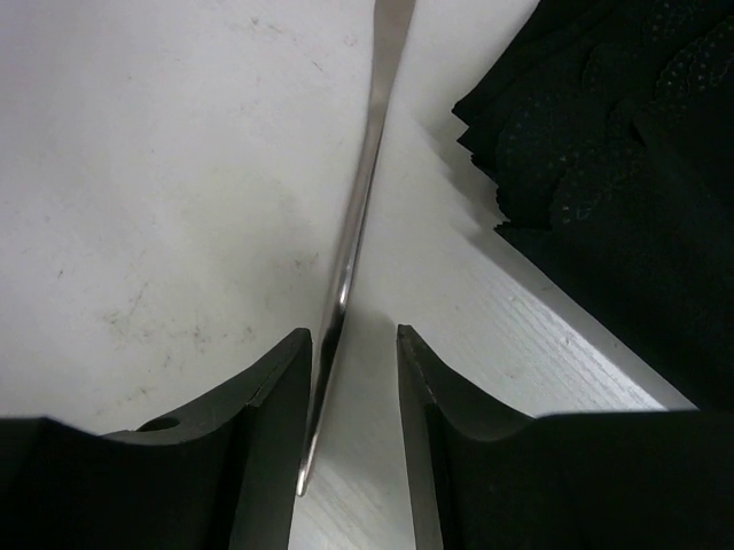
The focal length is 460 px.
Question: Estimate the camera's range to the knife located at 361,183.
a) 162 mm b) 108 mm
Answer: a

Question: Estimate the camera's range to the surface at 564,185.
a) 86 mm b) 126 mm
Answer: b

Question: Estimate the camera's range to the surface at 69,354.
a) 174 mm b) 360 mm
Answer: a

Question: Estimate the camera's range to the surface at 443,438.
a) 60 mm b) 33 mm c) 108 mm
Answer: a

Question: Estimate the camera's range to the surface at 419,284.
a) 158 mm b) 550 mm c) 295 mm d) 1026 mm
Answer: a

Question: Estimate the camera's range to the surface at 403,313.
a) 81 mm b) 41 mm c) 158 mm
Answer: c

